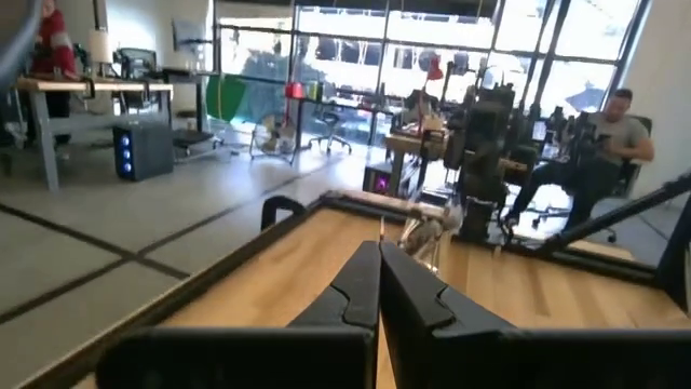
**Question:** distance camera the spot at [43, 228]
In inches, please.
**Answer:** The camera is 89.1in from the spot at [43, 228].

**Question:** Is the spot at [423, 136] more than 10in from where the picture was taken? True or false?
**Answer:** True

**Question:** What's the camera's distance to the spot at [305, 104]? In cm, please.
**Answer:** It's 475.8cm away.

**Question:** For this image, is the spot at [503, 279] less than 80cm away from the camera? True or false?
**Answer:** True

